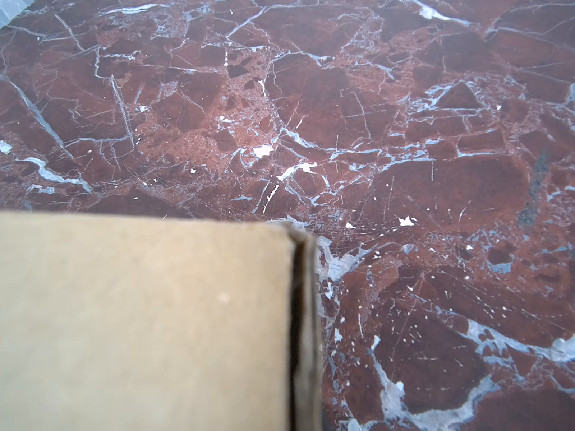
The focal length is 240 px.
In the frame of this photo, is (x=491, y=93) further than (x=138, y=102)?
No

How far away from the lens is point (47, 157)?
0.940ft

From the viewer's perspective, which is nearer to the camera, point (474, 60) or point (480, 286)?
point (480, 286)

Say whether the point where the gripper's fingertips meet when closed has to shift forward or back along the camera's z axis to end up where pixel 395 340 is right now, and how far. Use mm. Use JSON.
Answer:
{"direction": "forward", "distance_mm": 92}

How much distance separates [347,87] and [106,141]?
0.29 m

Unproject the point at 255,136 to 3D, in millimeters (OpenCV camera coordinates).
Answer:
(-36, -83, 274)

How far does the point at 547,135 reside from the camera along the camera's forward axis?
0.25 m

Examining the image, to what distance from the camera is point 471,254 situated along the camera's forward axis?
20.7cm

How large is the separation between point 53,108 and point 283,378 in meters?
0.44

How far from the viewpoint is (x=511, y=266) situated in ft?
0.66

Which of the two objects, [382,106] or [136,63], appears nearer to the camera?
[382,106]

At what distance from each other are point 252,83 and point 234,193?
150 mm

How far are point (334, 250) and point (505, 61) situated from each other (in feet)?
0.96

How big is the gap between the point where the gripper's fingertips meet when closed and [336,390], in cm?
11.3

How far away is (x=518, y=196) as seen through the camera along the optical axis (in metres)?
0.22

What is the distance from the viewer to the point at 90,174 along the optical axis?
27.1 centimetres

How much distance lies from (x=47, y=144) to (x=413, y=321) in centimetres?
44.1

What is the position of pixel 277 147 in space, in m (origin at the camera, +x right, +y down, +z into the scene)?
(-0.011, -0.069, 0.265)

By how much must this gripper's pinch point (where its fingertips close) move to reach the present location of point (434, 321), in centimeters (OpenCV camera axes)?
(11.6, 2.5, 9.5)

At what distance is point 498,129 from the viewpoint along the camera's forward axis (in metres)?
0.25

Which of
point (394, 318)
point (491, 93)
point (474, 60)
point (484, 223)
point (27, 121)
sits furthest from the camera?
point (27, 121)

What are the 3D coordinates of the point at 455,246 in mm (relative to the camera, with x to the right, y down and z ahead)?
(143, 25, 210)

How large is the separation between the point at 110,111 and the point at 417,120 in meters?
0.37

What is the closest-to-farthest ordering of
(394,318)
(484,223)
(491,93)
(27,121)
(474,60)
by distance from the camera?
(394,318)
(484,223)
(491,93)
(474,60)
(27,121)

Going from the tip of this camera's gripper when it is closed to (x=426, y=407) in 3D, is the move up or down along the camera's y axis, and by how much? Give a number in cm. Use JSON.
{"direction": "down", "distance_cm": 7.3}

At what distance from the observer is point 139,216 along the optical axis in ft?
0.80

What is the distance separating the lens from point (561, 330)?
0.18 metres
